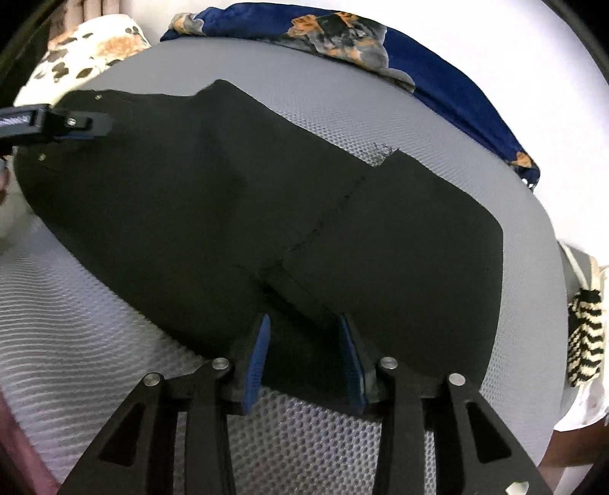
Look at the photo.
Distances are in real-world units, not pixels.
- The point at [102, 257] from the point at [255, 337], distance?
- 13.3 cm.
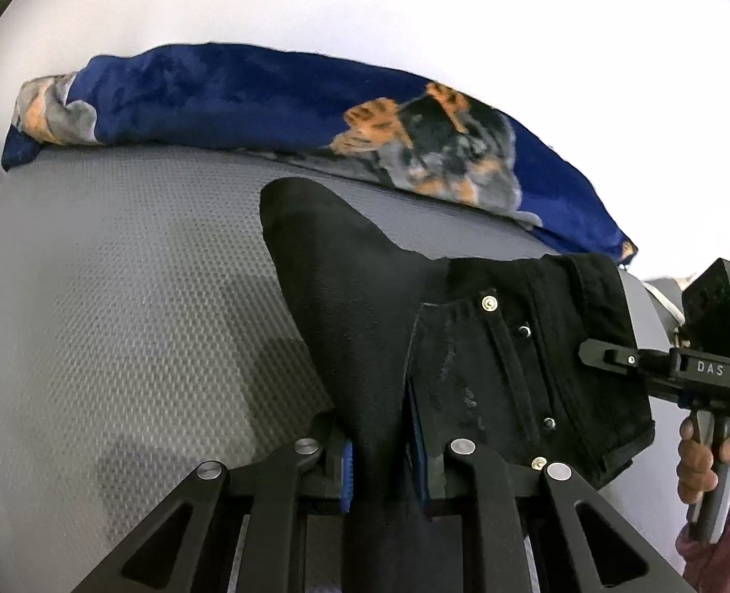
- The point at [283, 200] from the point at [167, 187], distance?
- 16.4 cm.
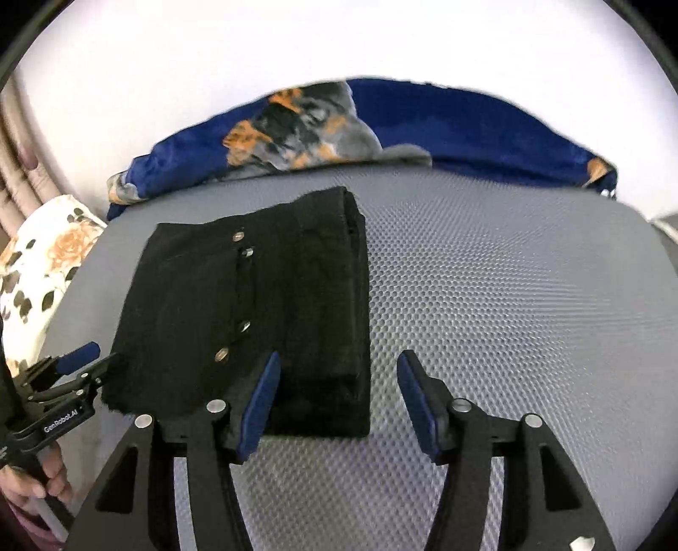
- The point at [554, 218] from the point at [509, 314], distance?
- 17.2 cm.
